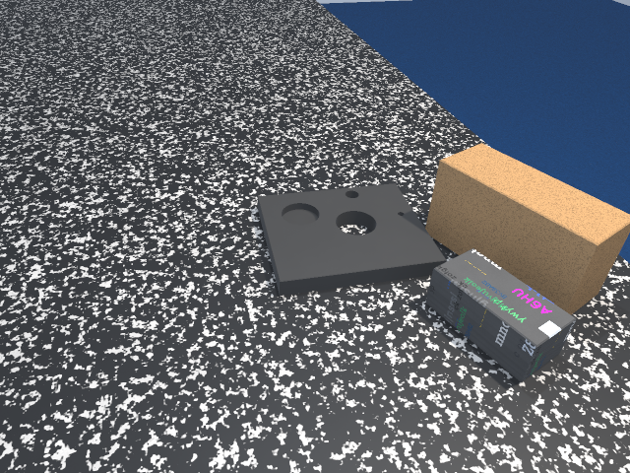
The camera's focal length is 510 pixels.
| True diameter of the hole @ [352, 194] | 1.2 cm |
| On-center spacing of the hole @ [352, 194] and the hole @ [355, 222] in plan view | 4.1 cm |
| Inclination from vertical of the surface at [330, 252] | 90° |
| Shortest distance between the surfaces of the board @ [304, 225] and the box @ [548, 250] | 0.6 cm |
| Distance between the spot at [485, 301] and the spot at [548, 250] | 5.9 cm |
